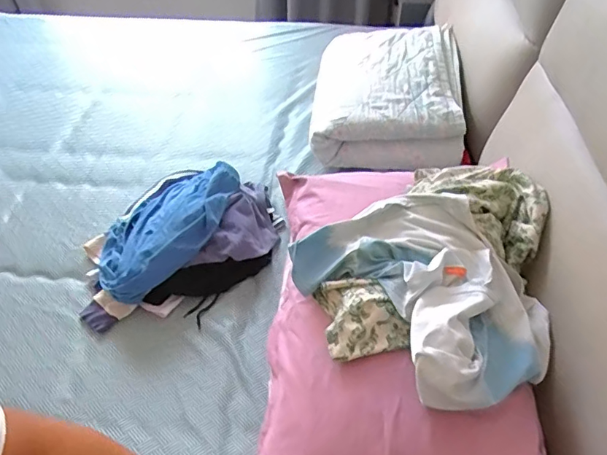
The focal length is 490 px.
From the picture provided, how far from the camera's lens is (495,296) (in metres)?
0.735

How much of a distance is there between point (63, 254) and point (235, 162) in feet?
1.762

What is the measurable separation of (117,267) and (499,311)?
0.815 m

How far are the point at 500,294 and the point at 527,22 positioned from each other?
0.745 metres

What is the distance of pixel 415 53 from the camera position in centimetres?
140.9

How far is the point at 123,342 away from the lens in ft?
3.560

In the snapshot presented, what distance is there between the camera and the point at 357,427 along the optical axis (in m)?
0.668

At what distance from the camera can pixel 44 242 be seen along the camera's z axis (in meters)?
1.292

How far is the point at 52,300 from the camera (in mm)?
1174

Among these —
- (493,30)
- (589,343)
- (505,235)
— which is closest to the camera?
(589,343)

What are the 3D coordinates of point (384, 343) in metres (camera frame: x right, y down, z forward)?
(0.118, 0.170, 0.711)

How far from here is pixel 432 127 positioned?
1286 mm

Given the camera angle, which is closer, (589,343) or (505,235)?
(589,343)

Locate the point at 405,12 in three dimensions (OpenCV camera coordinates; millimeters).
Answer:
(447, -946, 2141)

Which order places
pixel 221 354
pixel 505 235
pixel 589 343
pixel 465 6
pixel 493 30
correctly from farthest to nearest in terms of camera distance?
pixel 465 6 > pixel 493 30 > pixel 221 354 > pixel 505 235 > pixel 589 343

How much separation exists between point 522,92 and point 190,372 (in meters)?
0.965

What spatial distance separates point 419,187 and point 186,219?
0.543m

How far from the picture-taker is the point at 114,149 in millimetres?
1530

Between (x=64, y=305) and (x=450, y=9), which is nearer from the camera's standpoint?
(x=64, y=305)

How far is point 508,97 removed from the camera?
120.9 centimetres

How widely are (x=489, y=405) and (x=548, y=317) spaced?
235 mm

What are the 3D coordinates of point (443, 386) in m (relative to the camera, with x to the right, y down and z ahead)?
(0.173, 0.196, 0.604)
